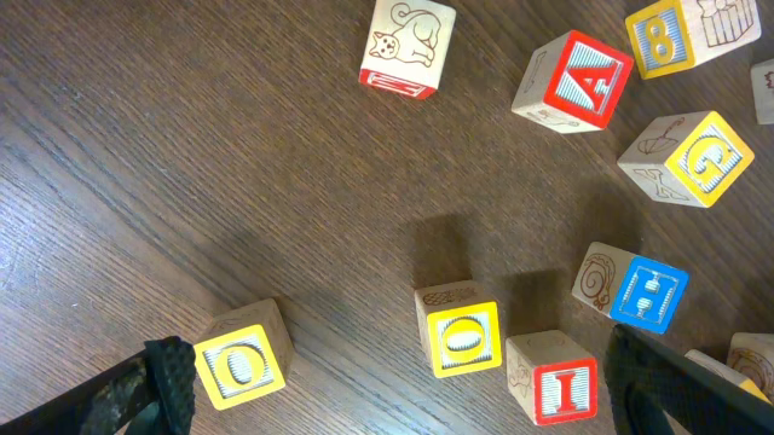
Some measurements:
Tell me the sideways offset of the yellow cube at (455, 306) relative to the end effector. A rough figure will do.
30 mm right
Tell me the sideways offset of the block at (576, 74) relative to the end effector. A rough figure will do.
77 mm right
Looking through the gripper camera, what's the vertical distance between the gripper's aim line and the block at (576, 74)? A rough figure will do.
55 mm up
